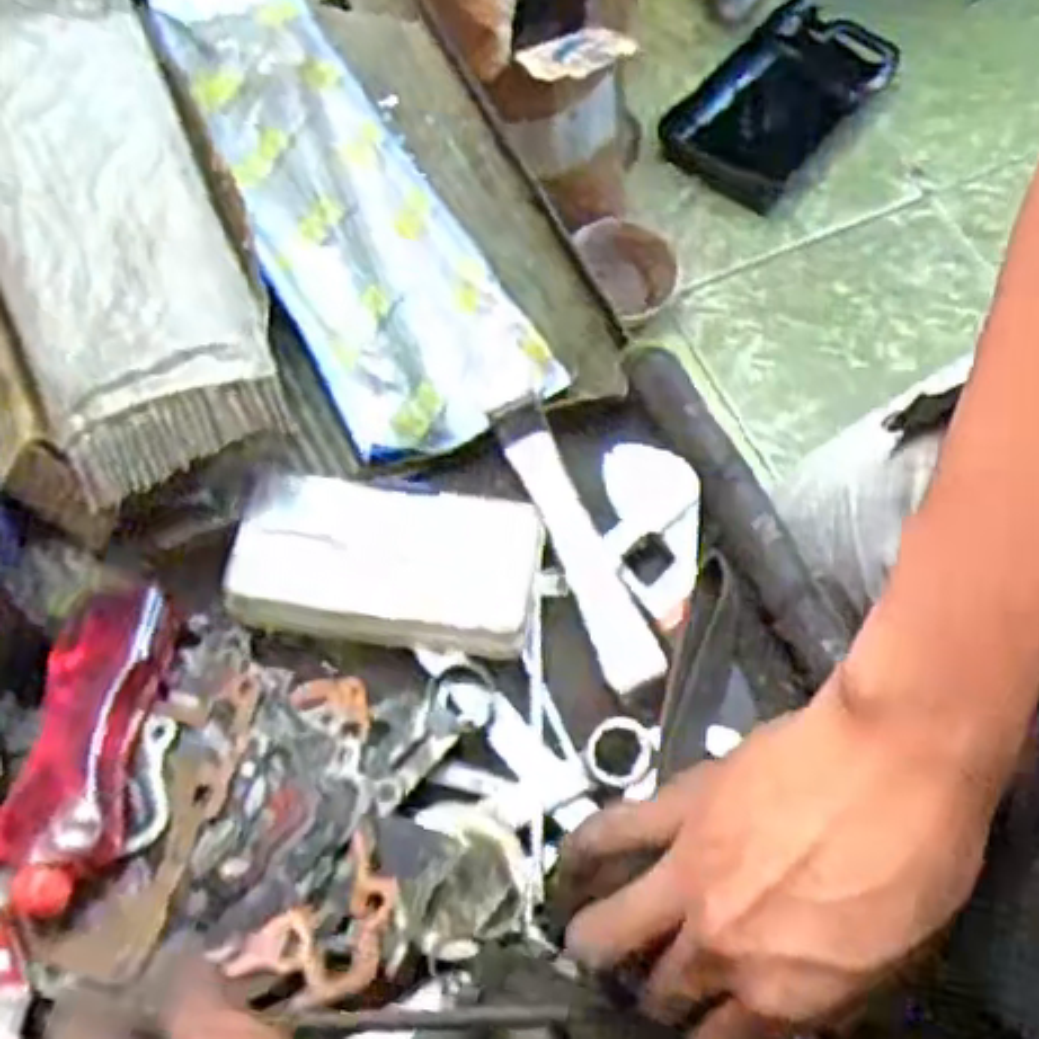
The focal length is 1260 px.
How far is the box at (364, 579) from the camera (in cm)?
53.1
